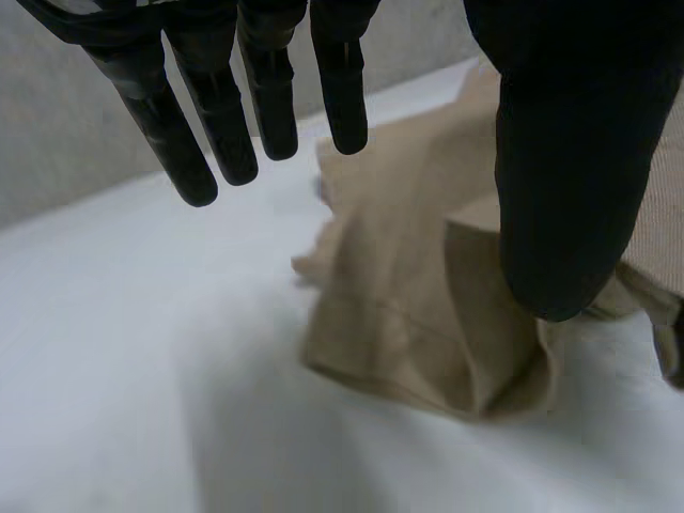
- From where the camera is, is the point at column 184, row 98 the more distant one compared to the point at column 202, row 445? (yes/no)
= Yes
- Checking: how far is the point at column 125, row 126 from the point at column 202, row 445? (Unit: inches) Just the number.
= 23.5
- Please report the distance between the lens and the point at column 404, row 37. (Unit: inches) Just the number.
= 31.1
- The point at column 304, row 34 is how far from the camera? (Unit: inches) Just the number.
= 27.9
- What is the depth separation between the point at column 125, row 126 and the point at column 407, row 25, the farther of the two? (Unit: inches) Just the number.
= 5.5
